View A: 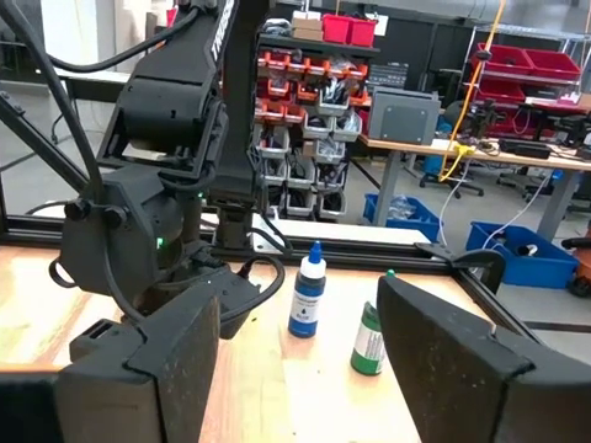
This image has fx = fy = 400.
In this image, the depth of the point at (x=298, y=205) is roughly 2.32m.
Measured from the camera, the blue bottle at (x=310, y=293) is 0.44m away.
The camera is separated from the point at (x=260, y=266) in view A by 0.60m.
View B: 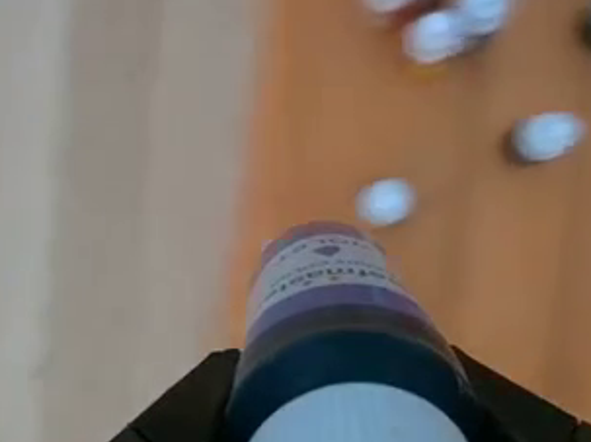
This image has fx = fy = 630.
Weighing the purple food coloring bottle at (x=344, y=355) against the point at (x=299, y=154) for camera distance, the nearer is the purple food coloring bottle at (x=344, y=355).
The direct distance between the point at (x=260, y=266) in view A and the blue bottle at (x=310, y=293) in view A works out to 0.17m.
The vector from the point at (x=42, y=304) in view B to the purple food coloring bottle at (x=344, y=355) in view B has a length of 0.26m.
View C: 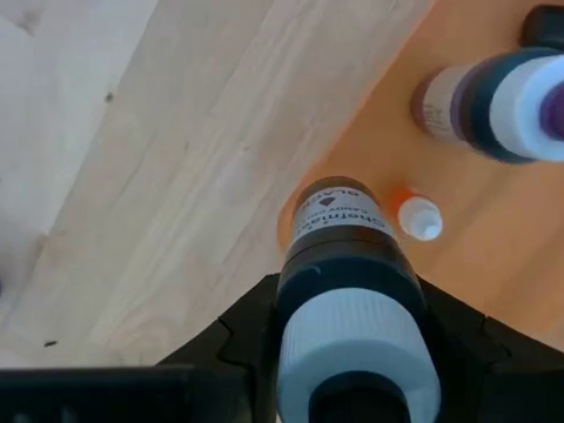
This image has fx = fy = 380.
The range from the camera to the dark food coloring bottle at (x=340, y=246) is 0.09m.
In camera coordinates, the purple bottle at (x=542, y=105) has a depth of 0.10m.
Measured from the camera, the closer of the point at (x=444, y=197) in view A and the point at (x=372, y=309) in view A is the point at (x=372, y=309) in view A.
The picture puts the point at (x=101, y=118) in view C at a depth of 0.21m.
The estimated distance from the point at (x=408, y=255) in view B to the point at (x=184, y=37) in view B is 0.14m.
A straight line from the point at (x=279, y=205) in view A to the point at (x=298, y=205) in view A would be 0.14m long.
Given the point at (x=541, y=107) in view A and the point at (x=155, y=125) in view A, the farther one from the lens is the point at (x=541, y=107) in view A.
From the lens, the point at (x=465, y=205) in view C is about 0.20m away.
